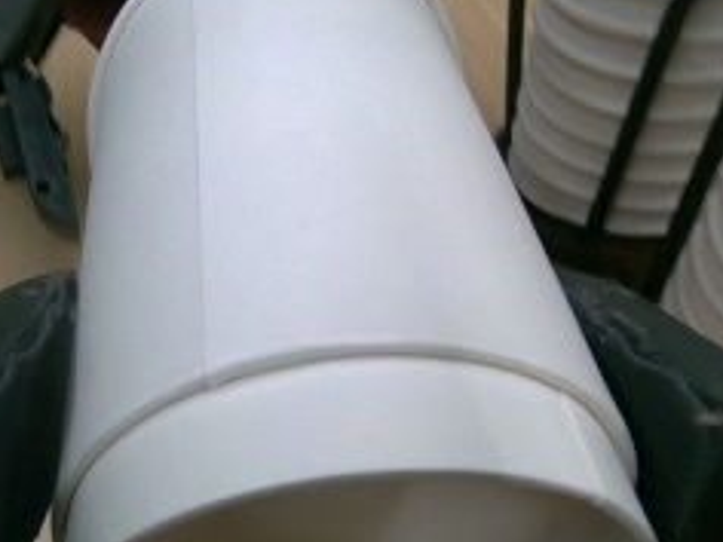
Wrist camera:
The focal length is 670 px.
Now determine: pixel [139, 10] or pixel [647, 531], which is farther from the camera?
Pixel [139, 10]

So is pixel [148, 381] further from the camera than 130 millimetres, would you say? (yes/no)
No

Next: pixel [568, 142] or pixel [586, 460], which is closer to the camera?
Pixel [586, 460]

